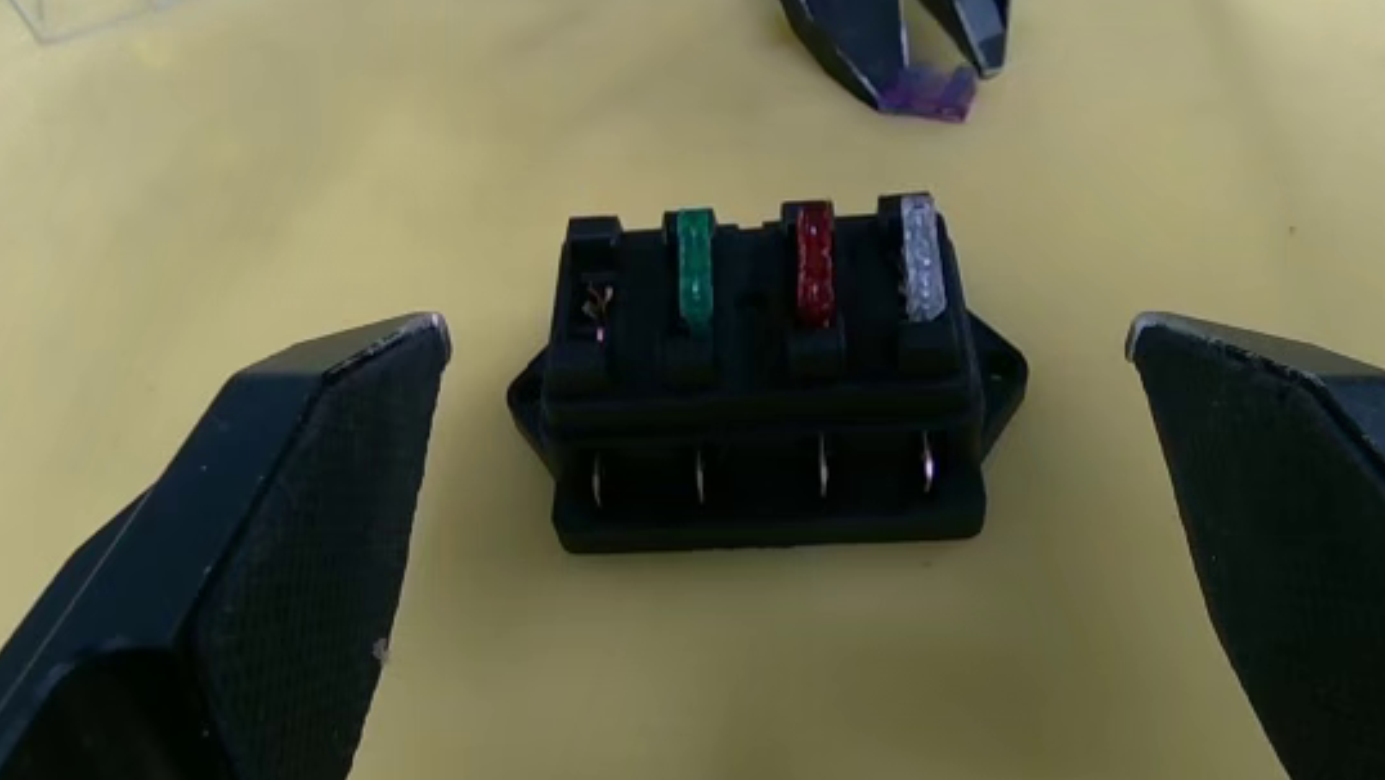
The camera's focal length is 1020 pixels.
Q: How long is it, the black fuse box? Report lengths in centimetres.
A: around 8.2 cm
Q: gripper aperture needed for the black fuse box? Report lengths in centimetres.
A: roughly 4.6 cm
Q: Please give distance of the black fuse box at column 781, row 408 from the green fuse at column 696, row 222. Report lengths in centimetres.
A: About 2.9 cm.
